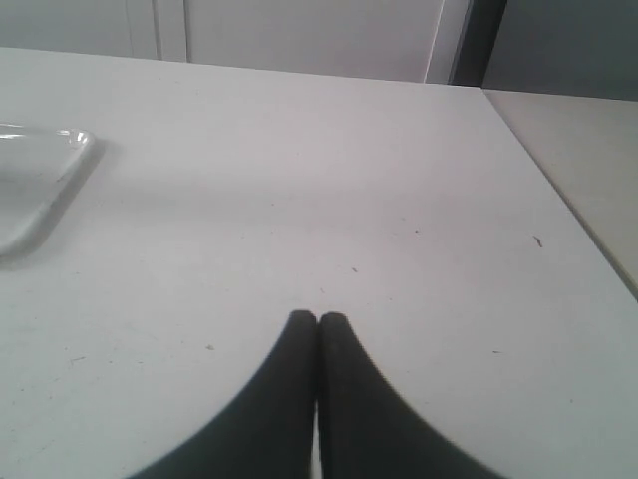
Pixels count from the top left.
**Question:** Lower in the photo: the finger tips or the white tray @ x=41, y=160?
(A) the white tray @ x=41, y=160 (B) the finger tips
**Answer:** (B)

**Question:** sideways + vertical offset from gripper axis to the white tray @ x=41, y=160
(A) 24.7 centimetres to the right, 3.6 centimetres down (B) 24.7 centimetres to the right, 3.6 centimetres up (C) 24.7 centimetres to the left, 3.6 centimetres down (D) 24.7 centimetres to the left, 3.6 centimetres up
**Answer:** (C)

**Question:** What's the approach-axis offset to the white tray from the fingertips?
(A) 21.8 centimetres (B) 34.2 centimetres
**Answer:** (B)

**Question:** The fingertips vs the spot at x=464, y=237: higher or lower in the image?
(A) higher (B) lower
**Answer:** (B)

